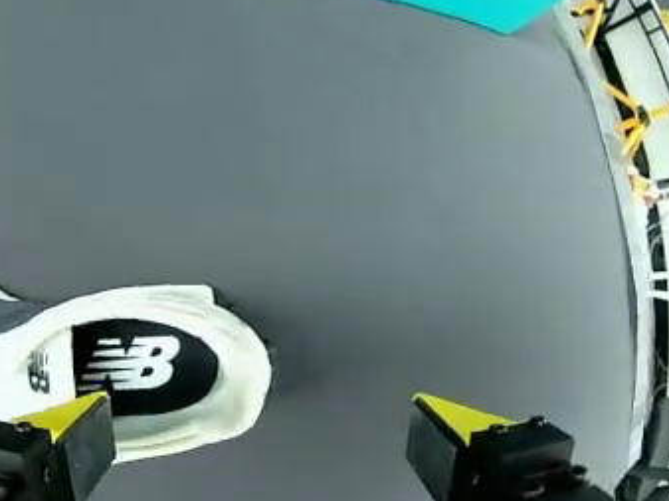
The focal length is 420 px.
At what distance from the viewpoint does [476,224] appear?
373 millimetres

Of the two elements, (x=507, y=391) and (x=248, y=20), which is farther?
(x=507, y=391)

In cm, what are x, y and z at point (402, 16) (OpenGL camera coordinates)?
(7.7, 23.3, -37.0)

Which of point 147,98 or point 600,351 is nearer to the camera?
point 147,98

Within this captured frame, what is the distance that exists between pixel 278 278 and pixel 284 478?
0.146 metres

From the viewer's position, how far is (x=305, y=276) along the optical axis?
0.952 feet

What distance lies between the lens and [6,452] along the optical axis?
5.3 centimetres

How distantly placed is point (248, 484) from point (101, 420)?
0.197m

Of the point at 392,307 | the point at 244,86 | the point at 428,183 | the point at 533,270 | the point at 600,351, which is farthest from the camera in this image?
the point at 600,351

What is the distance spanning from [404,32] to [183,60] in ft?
0.724

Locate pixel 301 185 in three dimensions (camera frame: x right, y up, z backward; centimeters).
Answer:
(-2.3, 4.7, -29.6)

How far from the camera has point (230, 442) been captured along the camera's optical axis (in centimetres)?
25.3

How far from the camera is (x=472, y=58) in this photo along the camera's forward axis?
40.9 centimetres

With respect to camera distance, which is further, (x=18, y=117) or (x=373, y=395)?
(x=373, y=395)

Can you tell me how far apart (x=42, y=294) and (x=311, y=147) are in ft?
0.703

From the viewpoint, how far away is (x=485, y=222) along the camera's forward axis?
0.381 meters

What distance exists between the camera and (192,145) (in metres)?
0.262

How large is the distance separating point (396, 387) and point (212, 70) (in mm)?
279

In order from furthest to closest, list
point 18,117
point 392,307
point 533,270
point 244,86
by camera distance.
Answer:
1. point 533,270
2. point 392,307
3. point 244,86
4. point 18,117

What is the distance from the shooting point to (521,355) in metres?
0.390

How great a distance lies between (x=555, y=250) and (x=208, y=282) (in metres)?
0.382

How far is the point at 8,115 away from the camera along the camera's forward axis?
204mm

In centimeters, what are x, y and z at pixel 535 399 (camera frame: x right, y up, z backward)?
(22.5, -15.8, -39.8)
